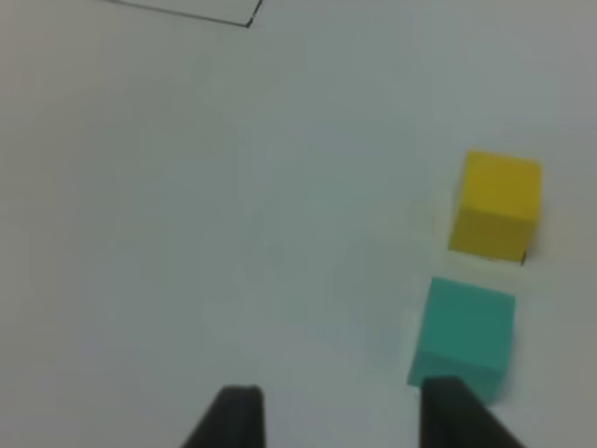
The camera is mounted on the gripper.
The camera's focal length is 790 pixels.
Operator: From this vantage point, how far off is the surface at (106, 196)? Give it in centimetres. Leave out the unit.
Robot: 44.9
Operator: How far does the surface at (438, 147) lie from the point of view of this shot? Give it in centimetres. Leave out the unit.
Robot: 48.0
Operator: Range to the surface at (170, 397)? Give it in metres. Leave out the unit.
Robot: 0.375
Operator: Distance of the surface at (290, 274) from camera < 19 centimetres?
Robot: No.
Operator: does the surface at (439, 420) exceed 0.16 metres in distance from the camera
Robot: No.
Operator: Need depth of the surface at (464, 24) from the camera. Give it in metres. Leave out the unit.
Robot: 0.554
